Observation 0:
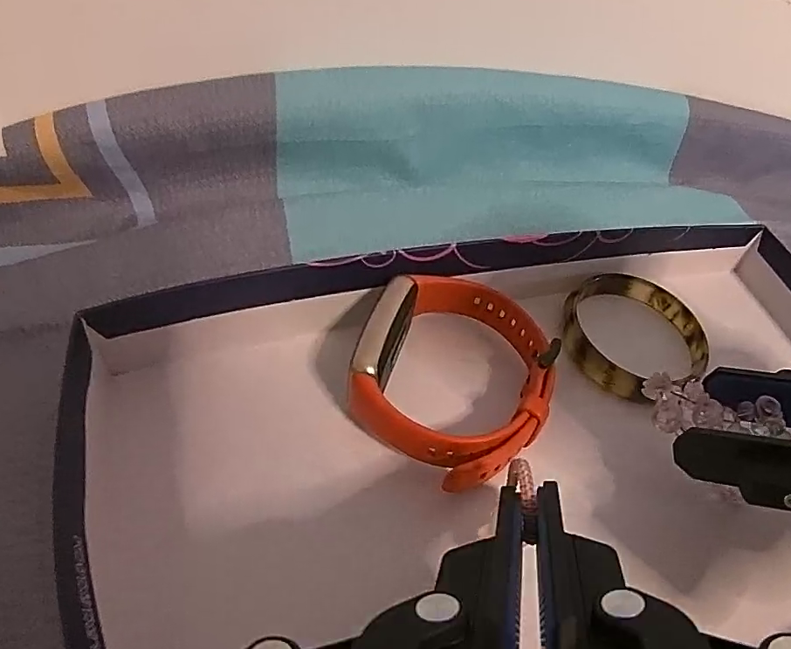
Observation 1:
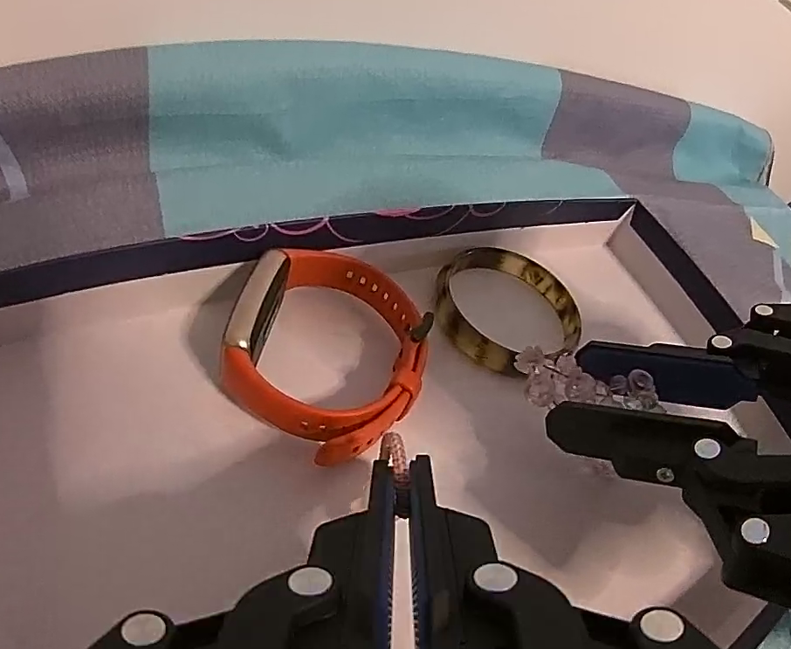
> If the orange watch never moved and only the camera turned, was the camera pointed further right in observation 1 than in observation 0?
yes
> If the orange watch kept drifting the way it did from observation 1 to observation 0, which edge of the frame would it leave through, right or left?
right
